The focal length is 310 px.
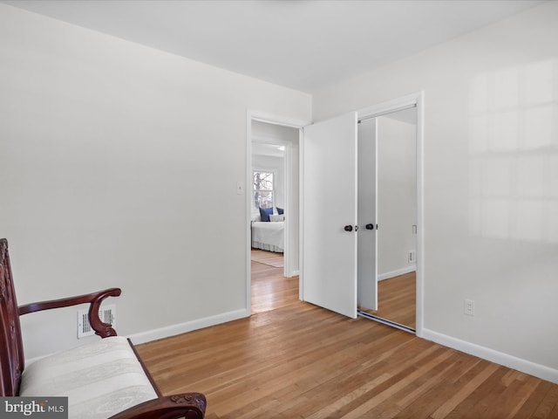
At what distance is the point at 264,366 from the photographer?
2.28 metres

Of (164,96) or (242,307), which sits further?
(242,307)

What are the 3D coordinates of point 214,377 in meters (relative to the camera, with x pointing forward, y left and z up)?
(2.14, 0.44, -1.14)

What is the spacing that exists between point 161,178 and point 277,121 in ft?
4.89

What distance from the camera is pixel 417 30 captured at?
7.87ft

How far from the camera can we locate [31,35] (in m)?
2.18

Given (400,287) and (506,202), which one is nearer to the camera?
(506,202)

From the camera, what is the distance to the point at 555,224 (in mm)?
2041

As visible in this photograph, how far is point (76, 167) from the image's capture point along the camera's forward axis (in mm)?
2348

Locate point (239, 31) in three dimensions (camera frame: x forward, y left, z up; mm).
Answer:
(2422, 306, 1368)

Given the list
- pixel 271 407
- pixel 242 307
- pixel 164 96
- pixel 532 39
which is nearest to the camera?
pixel 271 407

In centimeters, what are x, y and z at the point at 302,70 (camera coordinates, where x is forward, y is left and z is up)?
(314, -24, 139)

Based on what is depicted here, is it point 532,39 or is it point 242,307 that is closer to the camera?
point 532,39

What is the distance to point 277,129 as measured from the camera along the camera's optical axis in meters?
4.83

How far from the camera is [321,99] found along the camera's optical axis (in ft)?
12.3

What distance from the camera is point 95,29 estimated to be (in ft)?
7.83

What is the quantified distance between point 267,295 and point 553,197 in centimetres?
300

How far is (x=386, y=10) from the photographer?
6.97 feet

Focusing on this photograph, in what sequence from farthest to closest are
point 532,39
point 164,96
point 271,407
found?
point 164,96, point 532,39, point 271,407

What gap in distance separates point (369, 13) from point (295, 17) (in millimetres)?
511

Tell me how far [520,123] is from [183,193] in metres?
2.68

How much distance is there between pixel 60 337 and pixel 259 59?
9.11ft

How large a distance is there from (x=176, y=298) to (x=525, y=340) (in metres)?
2.71
